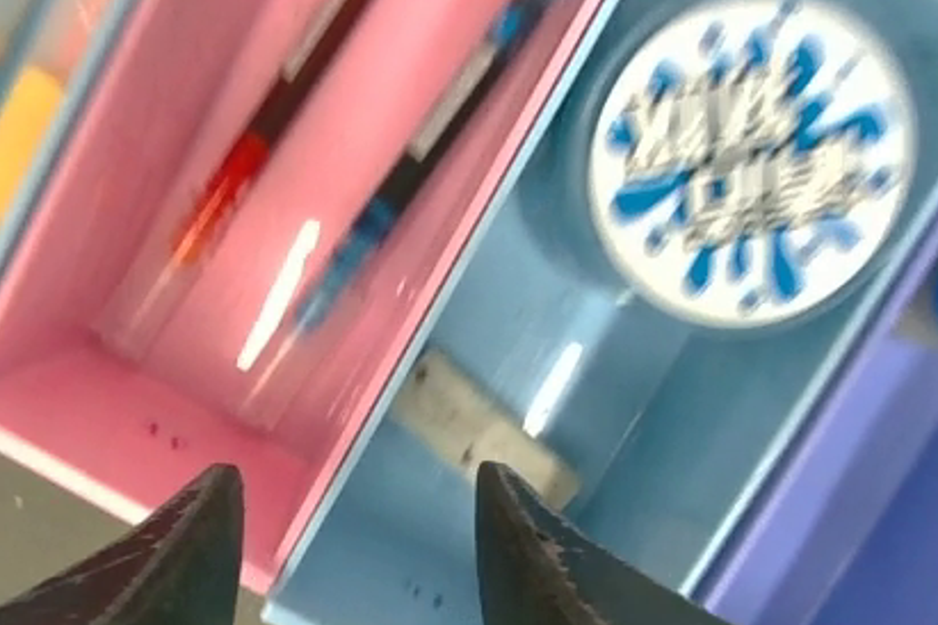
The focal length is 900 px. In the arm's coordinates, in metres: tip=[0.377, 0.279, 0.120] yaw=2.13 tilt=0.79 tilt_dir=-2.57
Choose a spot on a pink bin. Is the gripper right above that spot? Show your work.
Pink bin: at (117, 427)
Where the gripper would land: (359, 455)
Gap right in the picture ≈ -0.056 m
Gap up in the picture ≈ 0.001 m
Picture right, in the arm's axes = (cos(yaw), sin(yaw)) = (cos(2.13), sin(2.13)) = (-0.531, 0.848)
Picture up, in the arm's axes = (-sin(yaw), cos(yaw)) = (-0.848, -0.531)
Move = gap right × picture right + gap up × picture up = -0.056 × (-0.531, 0.848) + 0.001 × (-0.848, -0.531) = (0.029, -0.048) m
New position = tip + move = (0.377, 0.279) + (0.029, -0.048) = (0.406, 0.231) m
Distance to move = √(0.029² + (-0.048)²) = 0.056 m
Lined up (within 0.02 m)? 0.056 ≥ 0.02, so no
